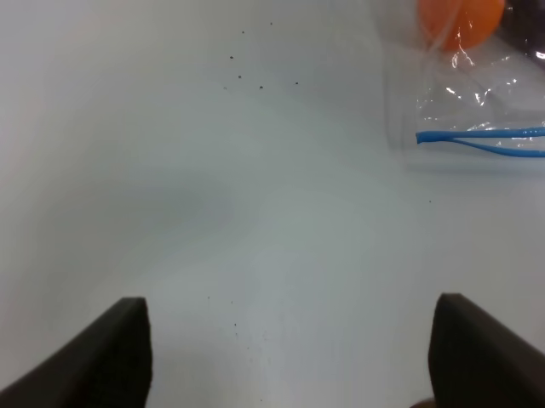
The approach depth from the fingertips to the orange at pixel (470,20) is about 40.3 centimetres.
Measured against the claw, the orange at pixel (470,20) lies right.
